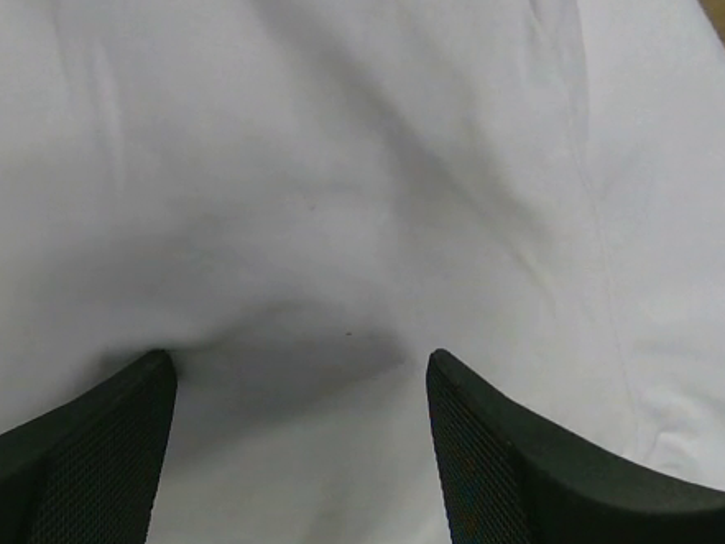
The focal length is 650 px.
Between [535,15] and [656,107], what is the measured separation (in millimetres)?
43

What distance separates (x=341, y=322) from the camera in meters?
0.152

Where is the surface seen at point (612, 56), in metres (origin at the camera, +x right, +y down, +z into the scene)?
(0.062, -0.053, 0.163)

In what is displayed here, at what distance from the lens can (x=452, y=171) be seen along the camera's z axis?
15.6 centimetres

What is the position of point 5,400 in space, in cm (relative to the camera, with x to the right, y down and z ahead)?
(-7.9, 2.8, 13.7)

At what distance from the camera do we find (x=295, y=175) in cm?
14.5

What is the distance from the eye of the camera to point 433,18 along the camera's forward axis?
14.6 centimetres

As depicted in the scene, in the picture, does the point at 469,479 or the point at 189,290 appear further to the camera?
the point at 189,290

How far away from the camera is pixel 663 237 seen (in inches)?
7.18

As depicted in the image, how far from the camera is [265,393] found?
0.154 metres

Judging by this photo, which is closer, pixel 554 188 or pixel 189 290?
pixel 189 290

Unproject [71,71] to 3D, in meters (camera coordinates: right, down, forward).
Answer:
(-0.058, -0.040, 0.125)

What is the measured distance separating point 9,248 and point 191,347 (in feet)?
0.145

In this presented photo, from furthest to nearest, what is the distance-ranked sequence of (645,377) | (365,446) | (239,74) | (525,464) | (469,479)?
1. (645,377)
2. (365,446)
3. (239,74)
4. (469,479)
5. (525,464)

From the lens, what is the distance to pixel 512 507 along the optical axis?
0.083m

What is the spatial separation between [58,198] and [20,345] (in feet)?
0.112

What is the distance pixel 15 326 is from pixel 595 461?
117 mm

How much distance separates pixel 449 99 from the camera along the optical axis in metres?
0.152

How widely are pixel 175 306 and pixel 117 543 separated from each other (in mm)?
53

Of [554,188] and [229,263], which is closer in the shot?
[229,263]

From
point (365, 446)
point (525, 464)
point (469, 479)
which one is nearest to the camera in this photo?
point (525, 464)

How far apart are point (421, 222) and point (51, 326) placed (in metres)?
0.088

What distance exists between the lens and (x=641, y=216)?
178 millimetres
